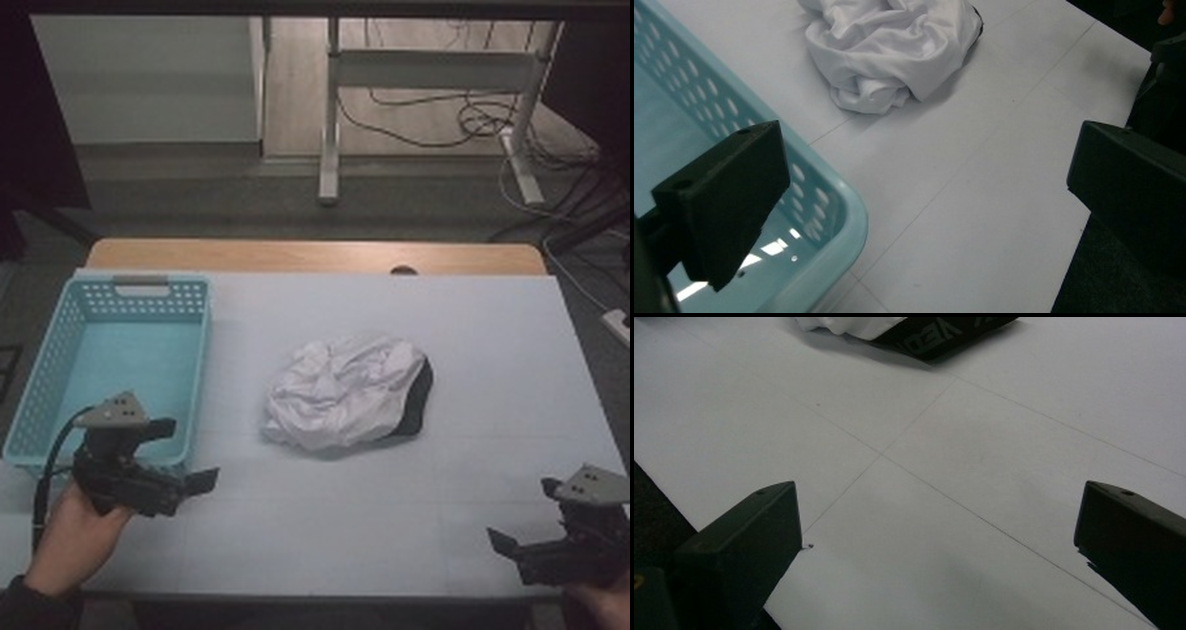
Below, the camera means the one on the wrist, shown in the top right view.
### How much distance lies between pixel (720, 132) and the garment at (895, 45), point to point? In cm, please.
13.4

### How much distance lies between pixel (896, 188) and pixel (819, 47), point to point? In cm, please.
12.3

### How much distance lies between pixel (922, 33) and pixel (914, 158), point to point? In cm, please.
10.2

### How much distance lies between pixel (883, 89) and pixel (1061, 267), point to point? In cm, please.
19.1

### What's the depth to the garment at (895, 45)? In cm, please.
21.9

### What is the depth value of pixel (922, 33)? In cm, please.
22.9

